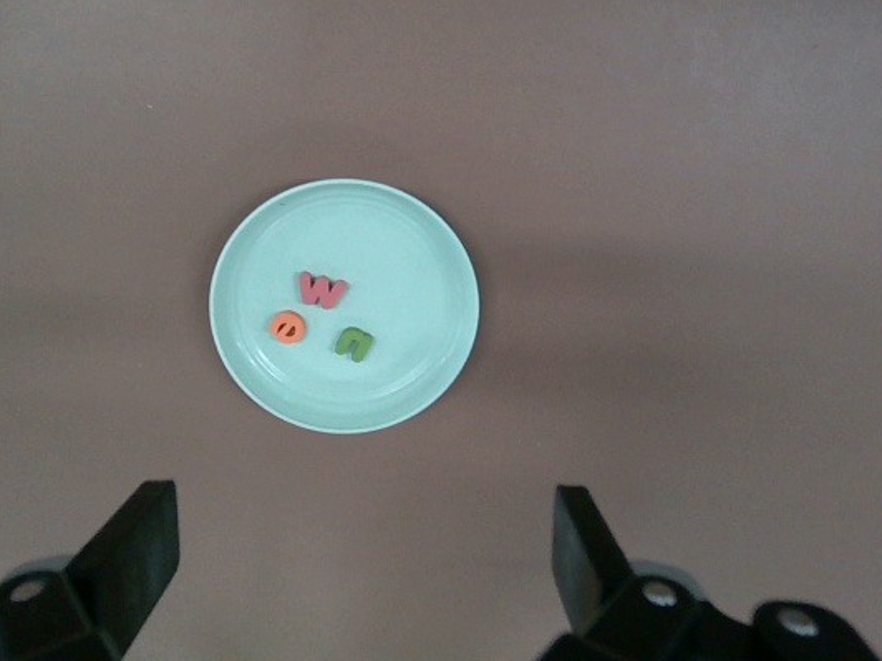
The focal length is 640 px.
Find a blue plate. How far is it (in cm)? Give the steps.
Pixel: (370, 358)
Edge pixels: (211, 305), (478, 305)
Size in the image = 478 - 211 = 267 px
Physical size ~ 19.8 cm
Depth = focal length * physical size / size in the image = 640 * 19.8 / 267 = 47.5 cm
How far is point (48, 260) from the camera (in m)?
0.479
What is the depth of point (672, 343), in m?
0.526
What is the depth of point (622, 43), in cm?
46.5
